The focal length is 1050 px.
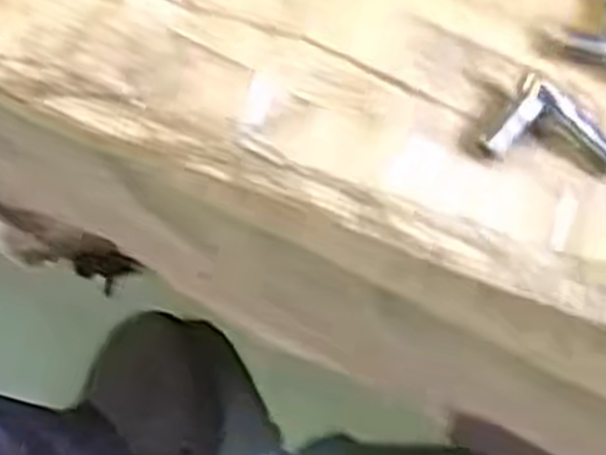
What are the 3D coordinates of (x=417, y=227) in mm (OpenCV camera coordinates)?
(43, 0, 396)

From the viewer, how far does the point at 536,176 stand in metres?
0.406

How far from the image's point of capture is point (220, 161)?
1.338ft

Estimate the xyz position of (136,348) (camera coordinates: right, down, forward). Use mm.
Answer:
(-109, 80, 686)

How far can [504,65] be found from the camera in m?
0.425

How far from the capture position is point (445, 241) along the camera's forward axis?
39.5 cm

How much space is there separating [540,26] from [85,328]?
0.415 m

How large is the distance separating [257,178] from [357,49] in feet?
0.222

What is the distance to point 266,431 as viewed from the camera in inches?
27.18

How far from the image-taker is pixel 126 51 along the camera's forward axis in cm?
41.6

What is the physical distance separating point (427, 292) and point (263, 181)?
0.080 meters

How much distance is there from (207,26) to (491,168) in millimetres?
124

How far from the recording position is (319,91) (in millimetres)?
414

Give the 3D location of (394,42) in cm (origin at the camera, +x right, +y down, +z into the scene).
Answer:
(3.7, -7.4, 42.8)

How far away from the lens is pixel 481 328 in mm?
419

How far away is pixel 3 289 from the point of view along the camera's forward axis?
74.4 centimetres

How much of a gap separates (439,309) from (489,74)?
0.096 meters
